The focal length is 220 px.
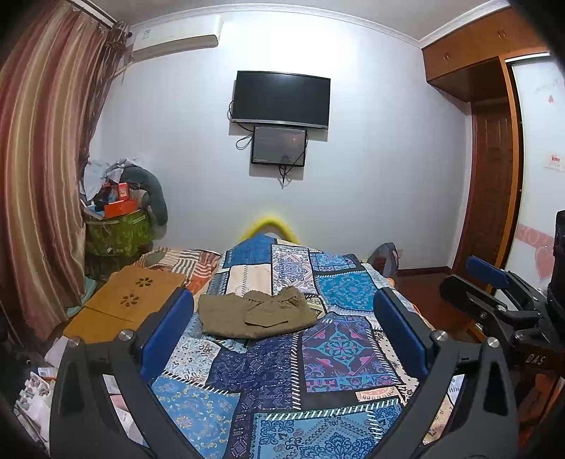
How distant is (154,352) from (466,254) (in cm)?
266.3

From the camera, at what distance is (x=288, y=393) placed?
0.294 metres

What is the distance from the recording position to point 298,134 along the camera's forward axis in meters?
1.493

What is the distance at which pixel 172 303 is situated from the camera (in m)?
0.096

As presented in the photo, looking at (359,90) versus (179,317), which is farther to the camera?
(359,90)

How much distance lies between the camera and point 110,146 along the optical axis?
141.1 cm

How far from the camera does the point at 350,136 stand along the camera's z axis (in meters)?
1.591

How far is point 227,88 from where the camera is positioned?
4.638ft

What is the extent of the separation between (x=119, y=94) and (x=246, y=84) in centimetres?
127.1

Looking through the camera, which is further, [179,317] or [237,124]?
[237,124]

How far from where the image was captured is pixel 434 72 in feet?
4.207

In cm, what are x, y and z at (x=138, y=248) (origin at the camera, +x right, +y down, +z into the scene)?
(-113.3, 16.1, 141.8)

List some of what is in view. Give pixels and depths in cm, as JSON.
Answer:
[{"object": "striped cloth", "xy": [184, 257], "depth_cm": 107.1}, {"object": "olive-green cloth pants", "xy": [256, 314], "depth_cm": 57.5}, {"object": "blue patchwork quilt", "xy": [254, 374], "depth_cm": 37.5}, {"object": "bed", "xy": [338, 356], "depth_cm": 40.5}, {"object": "blue patchwork bedspread", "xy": [283, 381], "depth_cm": 32.8}]

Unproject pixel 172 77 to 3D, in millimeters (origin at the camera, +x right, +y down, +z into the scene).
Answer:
(-946, -1273, 1332)

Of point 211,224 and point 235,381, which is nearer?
point 235,381

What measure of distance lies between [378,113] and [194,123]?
1525 millimetres

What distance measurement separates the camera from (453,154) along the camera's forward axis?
1.687m

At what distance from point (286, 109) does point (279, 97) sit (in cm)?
11.3
